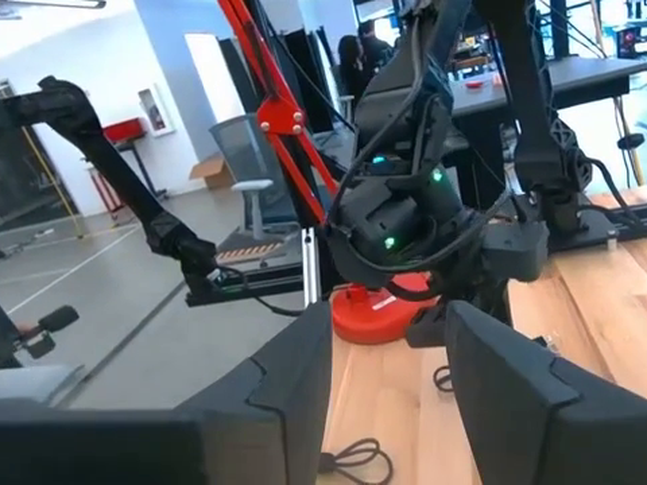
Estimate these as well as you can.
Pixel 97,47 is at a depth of 507.3 cm.
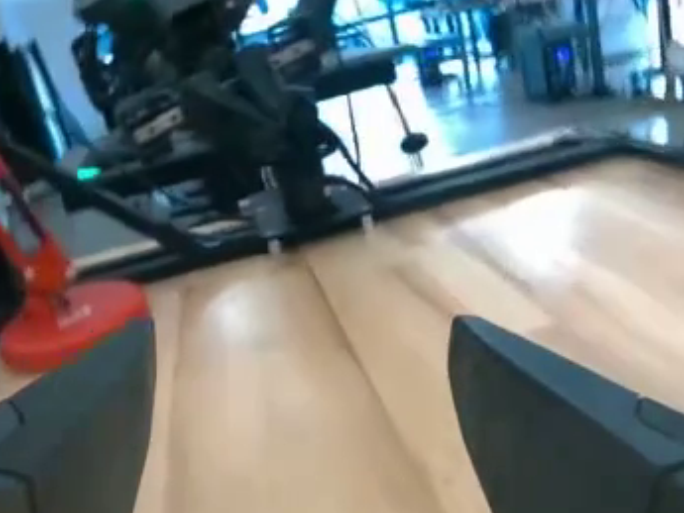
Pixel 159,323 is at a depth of 59.8 cm.
